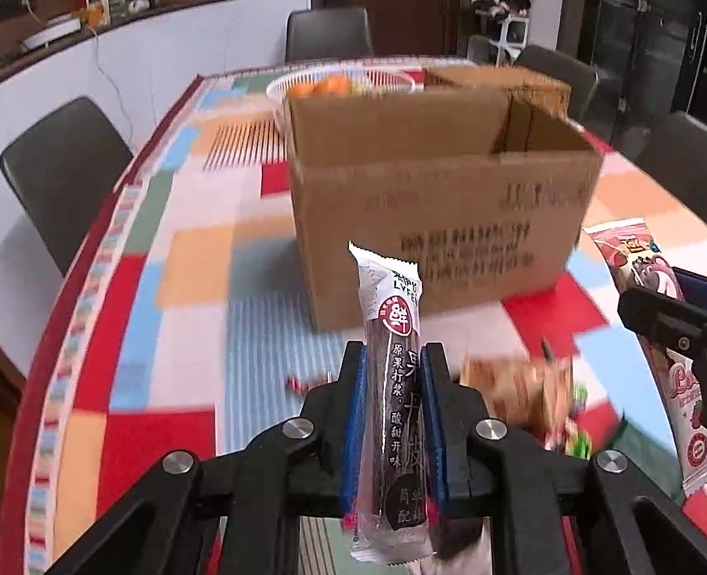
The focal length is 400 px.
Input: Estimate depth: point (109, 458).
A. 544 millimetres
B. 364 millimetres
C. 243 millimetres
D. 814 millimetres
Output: C.
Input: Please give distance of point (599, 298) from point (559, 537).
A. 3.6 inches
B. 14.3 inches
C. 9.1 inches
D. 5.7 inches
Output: B.
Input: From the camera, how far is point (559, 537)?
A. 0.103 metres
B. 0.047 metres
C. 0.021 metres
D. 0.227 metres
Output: B.
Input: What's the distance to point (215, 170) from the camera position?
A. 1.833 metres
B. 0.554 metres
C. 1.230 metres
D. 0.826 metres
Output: B.
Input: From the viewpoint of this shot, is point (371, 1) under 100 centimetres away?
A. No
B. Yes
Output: A.
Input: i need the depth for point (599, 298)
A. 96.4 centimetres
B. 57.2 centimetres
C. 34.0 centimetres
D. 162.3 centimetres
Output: C.
